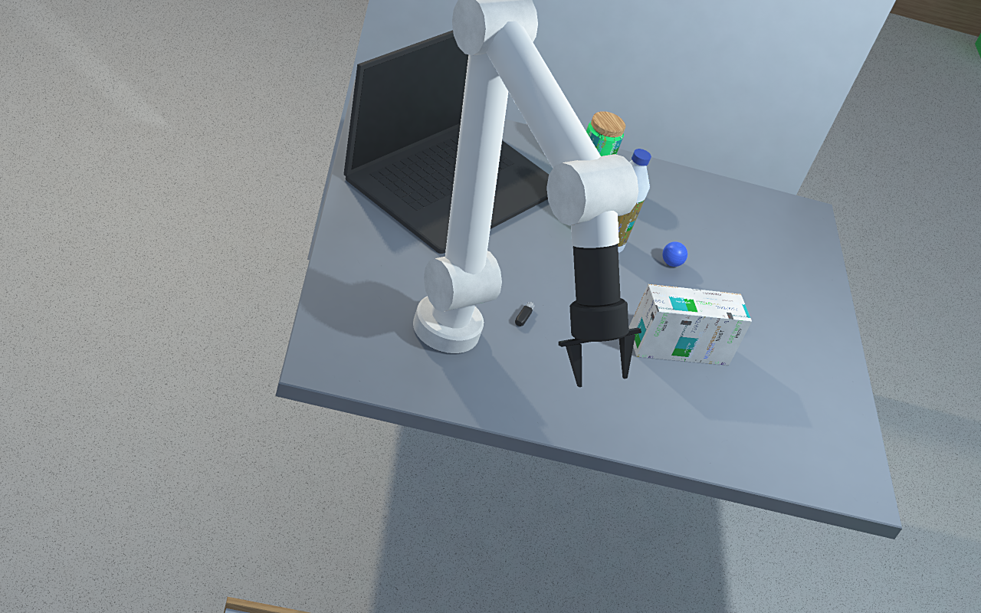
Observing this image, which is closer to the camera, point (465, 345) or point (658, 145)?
point (465, 345)

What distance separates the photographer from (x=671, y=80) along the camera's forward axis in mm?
2842

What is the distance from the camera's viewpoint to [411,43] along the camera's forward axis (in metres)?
2.820

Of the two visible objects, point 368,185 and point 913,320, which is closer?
point 368,185

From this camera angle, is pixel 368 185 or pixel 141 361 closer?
pixel 368 185

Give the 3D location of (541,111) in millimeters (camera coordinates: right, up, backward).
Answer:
(66, 252, -1826)

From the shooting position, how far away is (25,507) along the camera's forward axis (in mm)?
2494

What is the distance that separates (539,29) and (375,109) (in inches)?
22.38

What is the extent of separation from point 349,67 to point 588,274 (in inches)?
85.66

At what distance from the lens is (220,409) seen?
2.788 m

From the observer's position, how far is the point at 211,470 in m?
2.667

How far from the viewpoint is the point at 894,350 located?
3533 millimetres

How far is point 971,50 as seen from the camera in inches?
196.26

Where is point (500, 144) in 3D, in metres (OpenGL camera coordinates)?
(0.013, 0.228, -1.988)

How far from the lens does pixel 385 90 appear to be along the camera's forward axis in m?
2.340

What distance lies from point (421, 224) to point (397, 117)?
0.673 feet

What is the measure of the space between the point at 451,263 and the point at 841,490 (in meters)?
0.686
